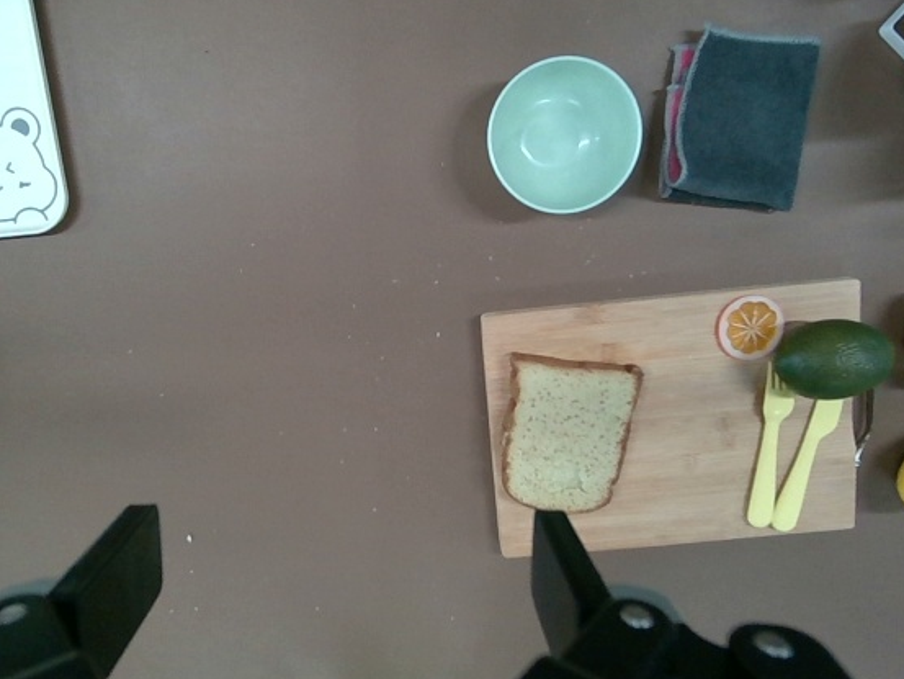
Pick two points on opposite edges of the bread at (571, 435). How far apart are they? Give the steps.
Physical size ≈ 10.7 cm
Opposite edges: (506, 428), (626, 441)
Apparent size = √((626 - 506)² + (441 - 428)²) = 121 px
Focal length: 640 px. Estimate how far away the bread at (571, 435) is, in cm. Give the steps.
Distance = focal length · physical size / apparent size = 640 · 10.7 / 121 = 56.6 cm
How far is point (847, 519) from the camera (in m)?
0.581
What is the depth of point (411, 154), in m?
0.552
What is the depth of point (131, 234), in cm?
57.5
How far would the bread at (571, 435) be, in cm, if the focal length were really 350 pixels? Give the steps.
Distance = focal length · physical size / apparent size = 350 · 10.7 / 121 = 31.0 cm
